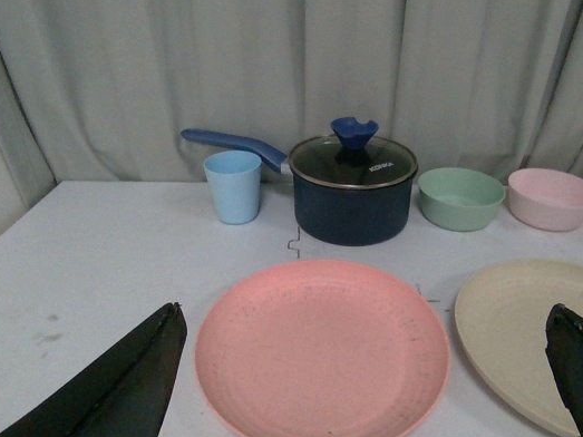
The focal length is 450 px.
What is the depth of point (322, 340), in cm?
44.0
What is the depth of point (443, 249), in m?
0.579
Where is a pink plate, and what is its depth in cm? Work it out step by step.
Position in the image: (321, 359)
Edges: (195, 360), (449, 360)
Apparent size = 449 - 195 = 254 px
True size ~ 22.2 cm
Depth = focal length * true size / apparent size = 450 * 22.2 / 254 = 39.3 cm
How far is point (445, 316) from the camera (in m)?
0.477
